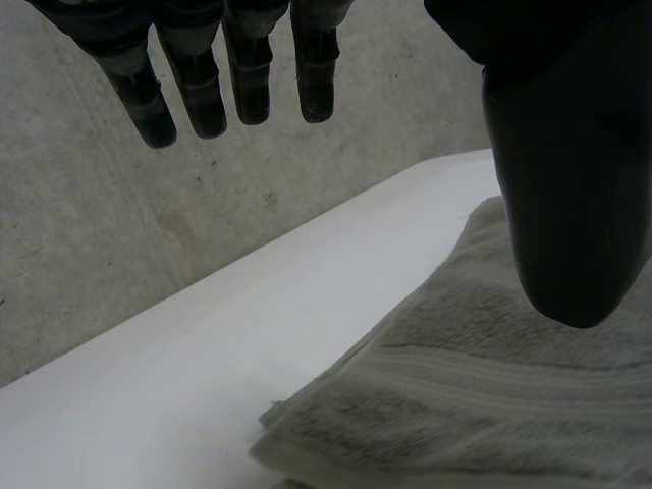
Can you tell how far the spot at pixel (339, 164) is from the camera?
The spot at pixel (339, 164) is at a depth of 33.1 in.

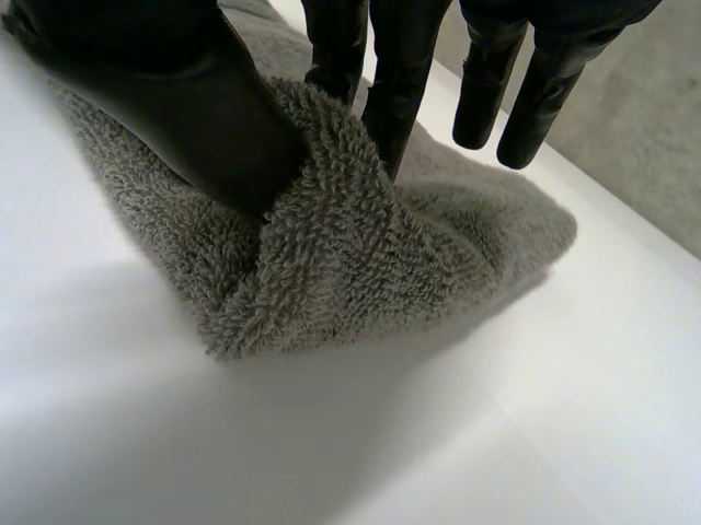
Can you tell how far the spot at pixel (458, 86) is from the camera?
The spot at pixel (458, 86) is at a depth of 26.4 in.

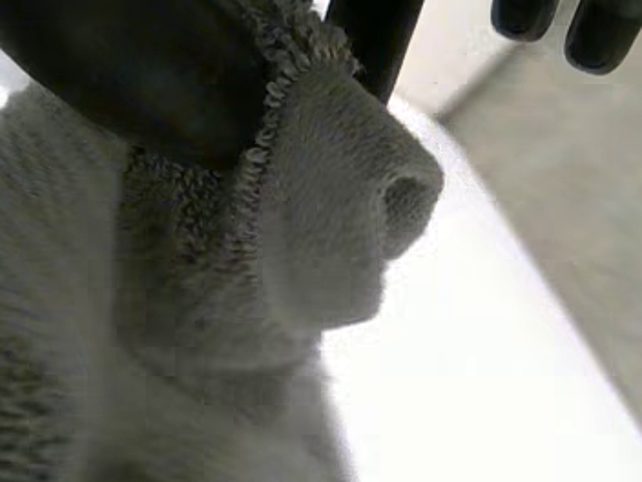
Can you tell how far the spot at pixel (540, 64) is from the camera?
The spot at pixel (540, 64) is at a depth of 32.6 in.

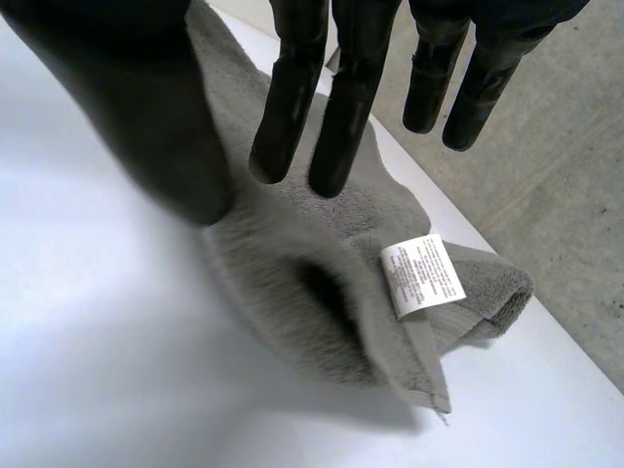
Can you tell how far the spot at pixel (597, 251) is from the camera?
The spot at pixel (597, 251) is at a depth of 21.6 in.

